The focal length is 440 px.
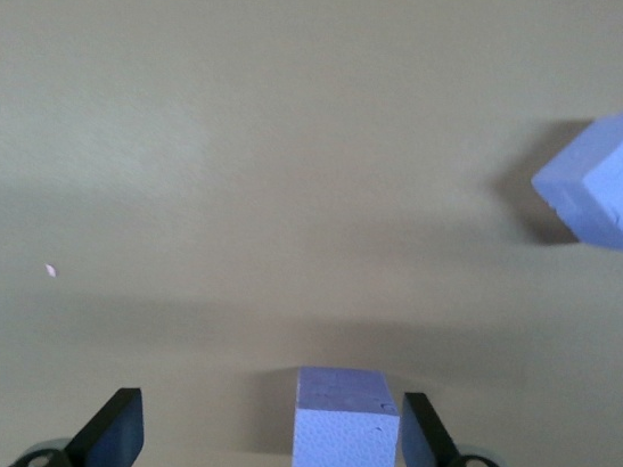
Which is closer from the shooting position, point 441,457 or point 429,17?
point 441,457

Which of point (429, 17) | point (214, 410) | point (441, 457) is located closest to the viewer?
point (441, 457)

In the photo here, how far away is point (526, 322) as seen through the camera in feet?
1.008

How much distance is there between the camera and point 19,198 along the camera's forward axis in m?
0.297

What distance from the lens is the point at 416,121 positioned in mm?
294

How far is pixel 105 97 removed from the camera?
0.955 feet

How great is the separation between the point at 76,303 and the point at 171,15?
20.6cm

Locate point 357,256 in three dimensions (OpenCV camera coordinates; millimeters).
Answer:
(31, 16, 303)

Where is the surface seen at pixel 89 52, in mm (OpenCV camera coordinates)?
(-146, -119, 288)

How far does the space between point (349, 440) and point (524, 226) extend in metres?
0.182

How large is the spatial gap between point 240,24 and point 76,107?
0.401ft

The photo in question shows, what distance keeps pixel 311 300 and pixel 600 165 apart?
7.40 inches

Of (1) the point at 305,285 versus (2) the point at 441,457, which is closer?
(2) the point at 441,457

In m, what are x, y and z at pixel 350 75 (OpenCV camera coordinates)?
(0.025, -0.103, 0.291)

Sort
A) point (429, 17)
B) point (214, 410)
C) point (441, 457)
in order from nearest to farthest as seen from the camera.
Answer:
point (441, 457), point (429, 17), point (214, 410)

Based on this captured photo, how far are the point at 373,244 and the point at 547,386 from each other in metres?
0.162

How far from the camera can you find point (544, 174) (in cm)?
28.8

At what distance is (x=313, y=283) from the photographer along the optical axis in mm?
304

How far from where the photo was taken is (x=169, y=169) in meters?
0.296

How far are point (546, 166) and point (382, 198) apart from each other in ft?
0.360

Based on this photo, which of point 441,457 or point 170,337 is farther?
point 170,337

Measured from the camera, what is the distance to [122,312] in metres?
0.305

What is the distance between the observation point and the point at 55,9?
286 millimetres
